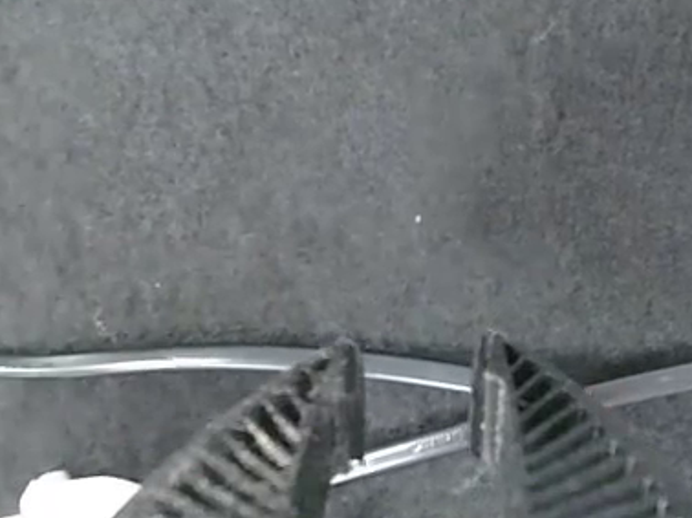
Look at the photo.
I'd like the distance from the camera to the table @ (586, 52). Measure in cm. The table @ (586, 52) lies at roughly 13.5 centimeters from the camera.
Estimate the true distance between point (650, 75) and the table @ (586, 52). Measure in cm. Measured point to point, point (650, 75) and the table @ (586, 52) are 1.1 centimeters apart.
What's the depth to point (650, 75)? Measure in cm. From where the picture was taken, point (650, 75) is about 13.3 centimeters away.
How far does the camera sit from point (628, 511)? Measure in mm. Point (628, 511) is at a depth of 89 millimeters.
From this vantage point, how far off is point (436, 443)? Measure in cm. The depth of point (436, 443) is 15.3 centimeters.
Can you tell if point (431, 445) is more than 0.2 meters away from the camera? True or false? false
